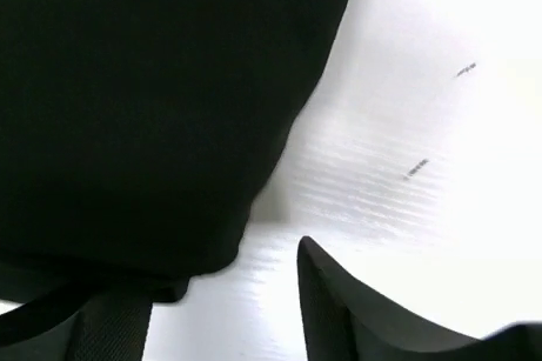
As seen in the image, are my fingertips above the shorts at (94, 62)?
No.

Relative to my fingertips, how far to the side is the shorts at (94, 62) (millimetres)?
Left: 38 millimetres.

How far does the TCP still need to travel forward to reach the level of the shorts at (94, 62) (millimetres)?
32 millimetres.

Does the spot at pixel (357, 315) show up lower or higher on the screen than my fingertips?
Lower.

